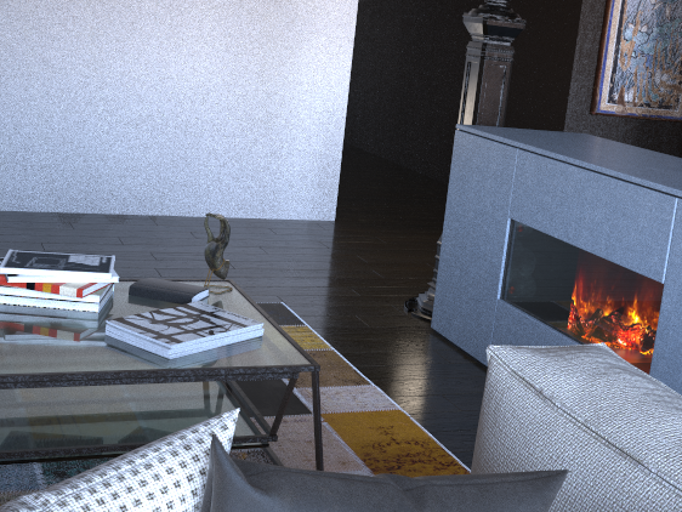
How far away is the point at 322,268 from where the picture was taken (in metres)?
5.18

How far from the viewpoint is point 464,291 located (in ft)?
13.3

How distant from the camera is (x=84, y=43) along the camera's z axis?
5645 mm

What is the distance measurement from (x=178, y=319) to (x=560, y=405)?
1171 millimetres

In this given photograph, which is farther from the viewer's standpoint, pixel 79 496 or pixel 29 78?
pixel 29 78

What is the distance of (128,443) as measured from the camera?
244 centimetres

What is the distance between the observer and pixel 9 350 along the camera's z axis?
94.8 inches

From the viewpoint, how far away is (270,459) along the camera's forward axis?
2.95m

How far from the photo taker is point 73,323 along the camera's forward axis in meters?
2.64

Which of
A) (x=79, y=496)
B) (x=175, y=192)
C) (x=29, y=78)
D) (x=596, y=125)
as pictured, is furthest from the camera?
(x=596, y=125)

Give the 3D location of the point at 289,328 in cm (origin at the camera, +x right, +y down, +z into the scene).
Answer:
(-19, 27, 415)

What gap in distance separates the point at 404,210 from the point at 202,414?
4396 millimetres

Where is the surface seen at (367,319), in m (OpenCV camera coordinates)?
(0.11, 0.26, 4.40)

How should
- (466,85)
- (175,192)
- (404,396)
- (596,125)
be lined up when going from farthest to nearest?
1. (596,125)
2. (175,192)
3. (466,85)
4. (404,396)

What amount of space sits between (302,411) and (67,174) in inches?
116

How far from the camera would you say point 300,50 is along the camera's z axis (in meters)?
6.06

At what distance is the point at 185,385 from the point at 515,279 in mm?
1360

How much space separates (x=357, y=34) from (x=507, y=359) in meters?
8.46

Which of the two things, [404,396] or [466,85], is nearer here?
[404,396]

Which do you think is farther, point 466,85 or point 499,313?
point 466,85

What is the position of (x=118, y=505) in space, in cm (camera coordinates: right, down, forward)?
(-22, 25, 110)

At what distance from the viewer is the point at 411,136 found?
8.92m

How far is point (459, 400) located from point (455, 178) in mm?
975
